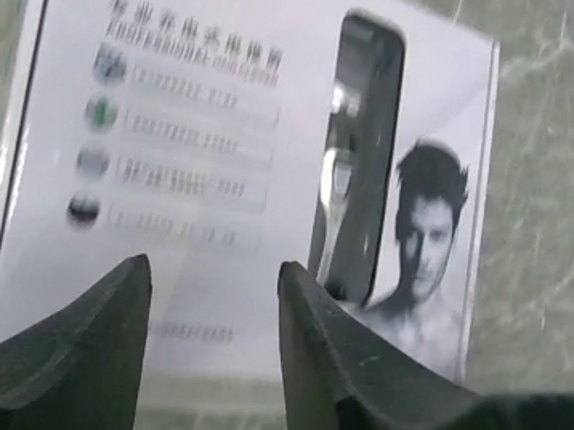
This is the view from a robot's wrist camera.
Q: In a straight line, how far is the box at x=231, y=108 from the fingertips in centimeters?
A: 14.9 cm
